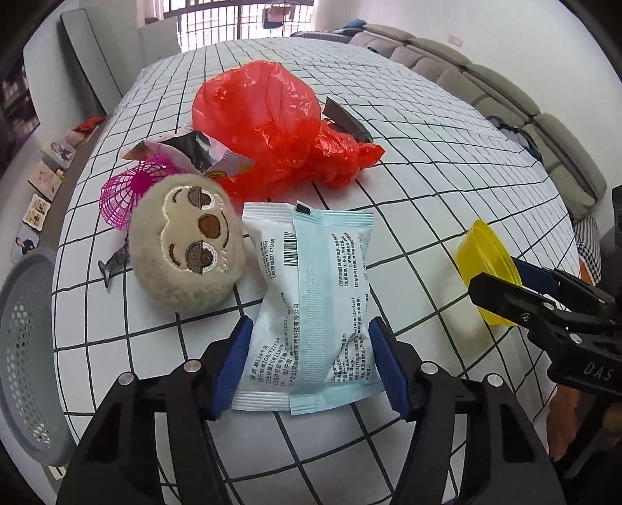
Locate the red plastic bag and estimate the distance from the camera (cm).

271,119, 12.4 cm

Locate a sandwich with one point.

I don't see the sandwich anywhere in the frame.

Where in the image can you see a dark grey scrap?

344,118

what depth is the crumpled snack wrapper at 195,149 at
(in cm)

11.6 cm.

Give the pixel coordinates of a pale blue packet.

311,295

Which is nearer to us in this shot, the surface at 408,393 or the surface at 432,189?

The surface at 408,393.

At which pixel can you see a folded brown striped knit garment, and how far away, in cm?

I'd need a view that shows the folded brown striped knit garment, and this one doesn't.

